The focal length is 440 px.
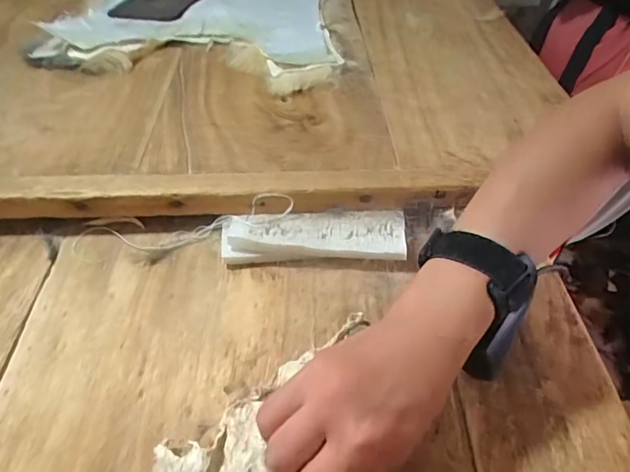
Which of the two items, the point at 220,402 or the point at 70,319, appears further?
the point at 70,319

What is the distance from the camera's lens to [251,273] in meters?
0.36

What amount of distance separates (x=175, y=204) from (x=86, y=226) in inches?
3.46

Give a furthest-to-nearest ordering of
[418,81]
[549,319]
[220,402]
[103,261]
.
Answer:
[418,81], [103,261], [549,319], [220,402]

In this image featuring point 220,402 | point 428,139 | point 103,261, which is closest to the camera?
point 220,402

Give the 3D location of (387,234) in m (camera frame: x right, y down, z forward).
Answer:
(0.060, -0.001, 0.365)

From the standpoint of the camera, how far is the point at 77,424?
0.931 feet

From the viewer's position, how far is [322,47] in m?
0.50

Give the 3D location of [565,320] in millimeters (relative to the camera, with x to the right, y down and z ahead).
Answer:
(188, 63, 332)

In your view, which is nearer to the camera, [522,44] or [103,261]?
[103,261]

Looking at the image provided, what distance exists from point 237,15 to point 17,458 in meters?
0.52

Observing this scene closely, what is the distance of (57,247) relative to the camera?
14.84 inches

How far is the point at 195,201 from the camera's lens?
14.46 inches

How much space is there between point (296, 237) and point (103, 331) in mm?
160

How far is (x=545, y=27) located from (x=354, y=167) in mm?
550

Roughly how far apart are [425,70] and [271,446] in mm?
425

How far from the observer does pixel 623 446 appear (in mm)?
278

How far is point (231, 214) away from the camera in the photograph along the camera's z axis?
37.8 cm

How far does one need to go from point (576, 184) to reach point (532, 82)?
268mm

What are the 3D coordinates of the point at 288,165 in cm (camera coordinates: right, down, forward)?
(-2.3, -6.1, 38.6)

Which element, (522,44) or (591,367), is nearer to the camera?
(591,367)

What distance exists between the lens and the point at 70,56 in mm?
464

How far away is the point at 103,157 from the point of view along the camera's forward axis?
39.3cm
